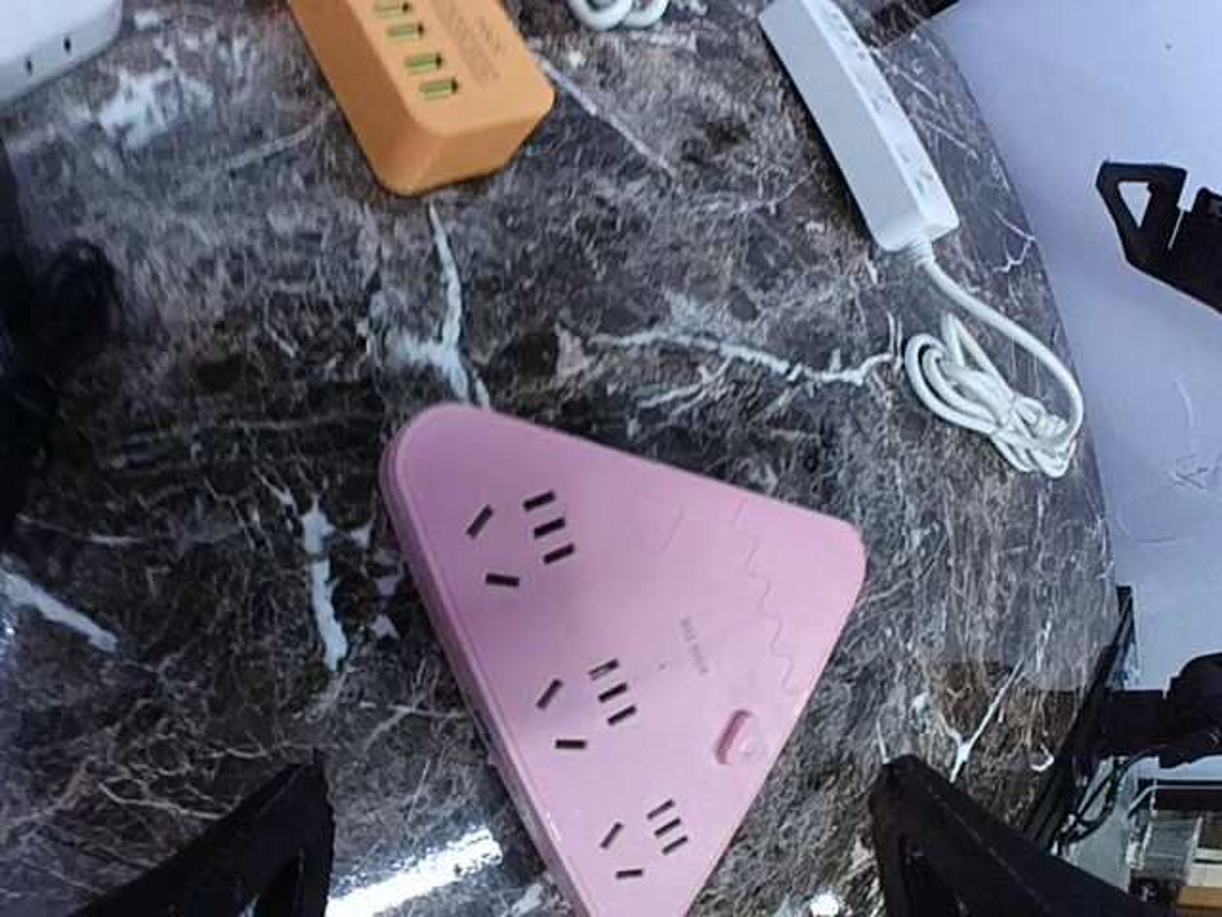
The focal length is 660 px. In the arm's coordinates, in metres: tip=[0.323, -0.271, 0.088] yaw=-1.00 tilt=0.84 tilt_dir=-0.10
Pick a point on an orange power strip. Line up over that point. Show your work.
Orange power strip: at (440, 86)
Where the gripper would land: (435, 727)
Offset right in the picture: about -0.019 m
Offset up in the picture: about 0.162 m
Picture right, in the arm's axes = (cos(yaw), sin(yaw)) = (cos(-1.00), sin(-1.00)) = (0.540, -0.841)
Picture up, in the arm's axes = (-sin(yaw), cos(yaw)) = (0.841, 0.540)
Move = offset right * picture right + offset up * picture up = -0.019 * (0.540, -0.841) + 0.162 * (0.841, 0.540) = (0.126, 0.103) m
New position = tip + move = (0.323, -0.271) + (0.126, 0.103) = (0.449, -0.168) m
Distance to move = sqrt(0.126^2 + 0.103^2) = 0.163 m
Lined up before the move (within 0.02 m)? 0.163 >= 0.02, so no
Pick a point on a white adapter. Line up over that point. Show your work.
White adapter: at (881, 153)
Where the gripper would land: (435, 727)
Offset right in the picture: about 0.193 m
Offset up in the picture: about 0.234 m
Picture right, in the arm's axes = (cos(yaw), sin(yaw)) = (cos(-1.00), sin(-1.00)) = (0.540, -0.841)
Picture up, in the arm's axes = (-sin(yaw), cos(yaw)) = (0.841, 0.540)
Move = offset right * picture right + offset up * picture up = 0.193 * (0.540, -0.841) + 0.234 * (0.841, 0.540) = (0.301, -0.036) m
New position = tip + move = (0.323, -0.271) + (0.301, -0.036) = (0.624, -0.307) m
Distance to move = sqrt(0.301^2 + (-0.036)^2) = 0.303 m
Lined up before the move (within 0.02 m)? 0.303 >= 0.02, so no
